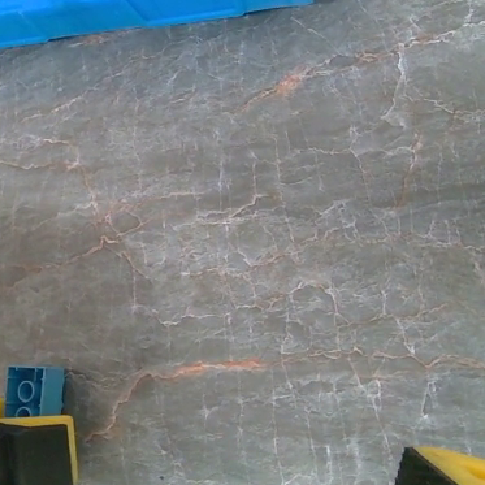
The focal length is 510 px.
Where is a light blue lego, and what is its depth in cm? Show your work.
Location: (33, 388)
Opposite edges: (5, 392), (63, 392)
Apparent size = 63 - 5 = 58 px
True size ~ 3.8 cm
Distance = focal length * true size / apparent size = 510 * 3.8 / 58 = 33.4 cm
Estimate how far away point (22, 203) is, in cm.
38.2
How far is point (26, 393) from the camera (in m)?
0.324
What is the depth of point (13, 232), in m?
0.381
